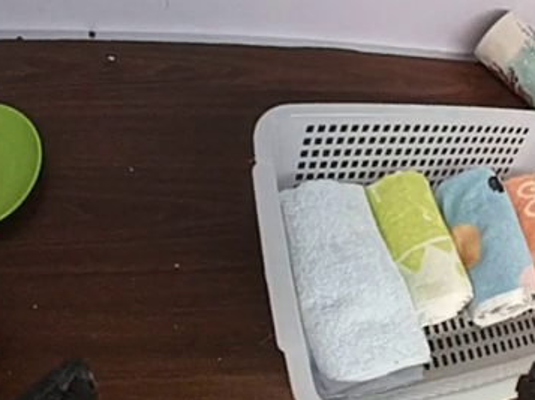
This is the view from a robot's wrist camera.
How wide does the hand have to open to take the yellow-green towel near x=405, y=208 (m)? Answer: I'd put it at 0.054 m.
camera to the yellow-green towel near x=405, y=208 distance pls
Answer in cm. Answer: It's roughly 43.7 cm from the lens.
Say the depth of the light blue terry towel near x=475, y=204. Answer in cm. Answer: It's roughly 43.9 cm from the lens.
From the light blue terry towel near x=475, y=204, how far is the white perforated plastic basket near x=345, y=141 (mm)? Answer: Looks like 133 mm.
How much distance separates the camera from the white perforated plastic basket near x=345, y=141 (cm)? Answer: The camera is 45.4 cm from the white perforated plastic basket near x=345, y=141.
